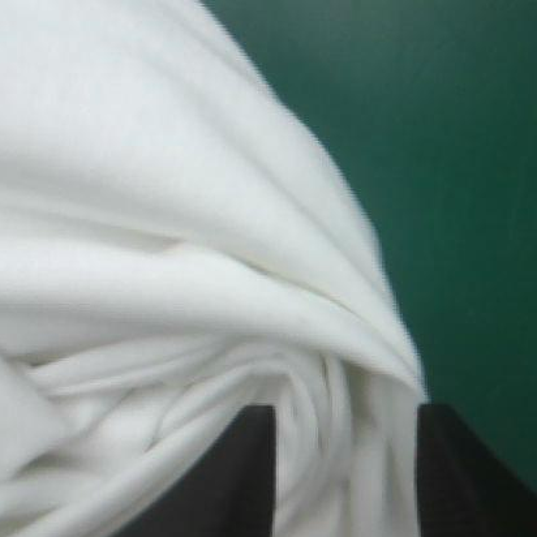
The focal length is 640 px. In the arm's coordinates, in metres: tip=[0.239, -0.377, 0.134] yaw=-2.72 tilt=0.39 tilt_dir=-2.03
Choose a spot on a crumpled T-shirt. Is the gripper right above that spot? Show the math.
Crumpled T-shirt: at (130, 235)
Spot straight below the gripper: (321, 413)
Error right in the picture ≈ -0.037 m
Error up in the picture ≈ 0.041 m
Picture right, in the arm's axes = (cos(yaw), sin(yaw)) = (cos(-2.72), sin(-2.72)) = (-0.912, -0.409)
Picture up, in the arm's axes = (-sin(yaw), cos(yaw)) = (0.409, -0.912)
Move = error right · picture right + error up · picture up = -0.037 · (-0.912, -0.409) + 0.041 · (0.409, -0.912) = (0.051, -0.022) m
New position = tip + move = (0.239, -0.377) + (0.051, -0.022) = (0.290, -0.399) m
Distance to move = √(0.051² + (-0.022)²) = 0.056 m
Lined up (within 0.02 m)? 0.056 ≥ 0.02, so no
